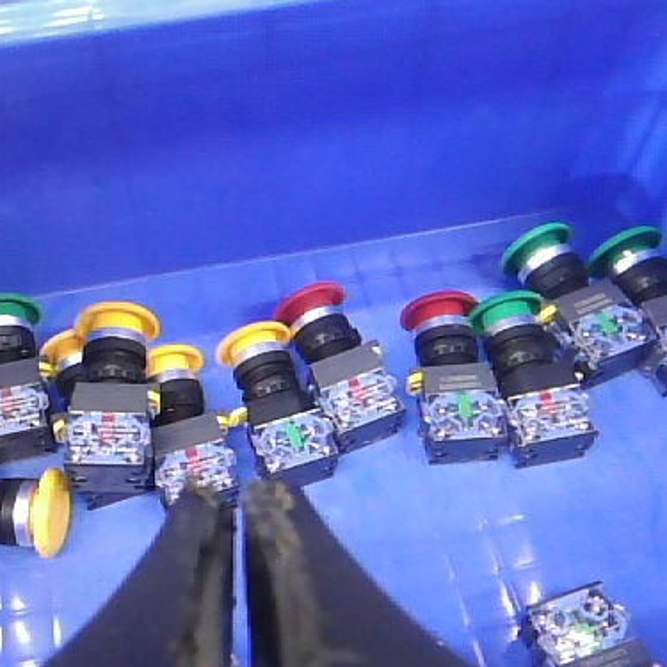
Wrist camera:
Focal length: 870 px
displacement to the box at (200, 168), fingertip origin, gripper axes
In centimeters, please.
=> left: 1.1; up: 0.7; forward: 31.0
